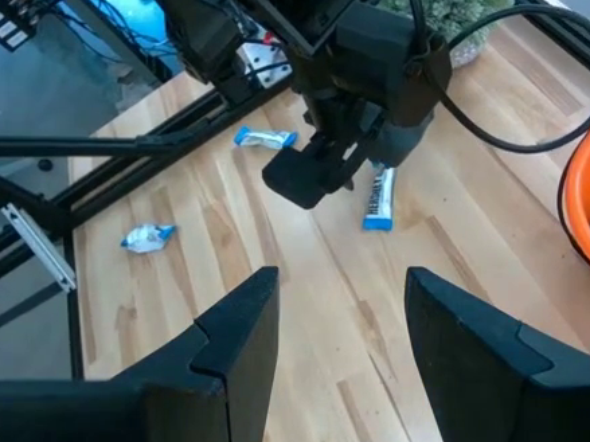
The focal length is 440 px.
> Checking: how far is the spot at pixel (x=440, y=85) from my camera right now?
Approximately 301 mm.
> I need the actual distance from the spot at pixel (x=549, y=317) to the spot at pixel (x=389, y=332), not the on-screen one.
Approximately 150 mm.
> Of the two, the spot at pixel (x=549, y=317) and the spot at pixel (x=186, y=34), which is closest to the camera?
The spot at pixel (x=549, y=317).
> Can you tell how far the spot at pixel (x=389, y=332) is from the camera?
Approximately 446 mm.
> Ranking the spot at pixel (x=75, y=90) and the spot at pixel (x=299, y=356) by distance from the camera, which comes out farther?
The spot at pixel (x=75, y=90).
